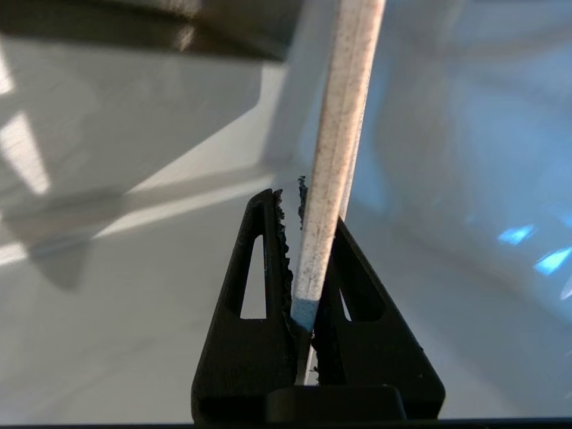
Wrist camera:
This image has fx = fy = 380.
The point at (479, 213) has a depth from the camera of 605 millimetres.
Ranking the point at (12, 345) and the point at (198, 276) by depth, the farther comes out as the point at (198, 276).
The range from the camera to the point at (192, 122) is 464 millimetres.
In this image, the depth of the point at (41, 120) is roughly 316 millimetres.
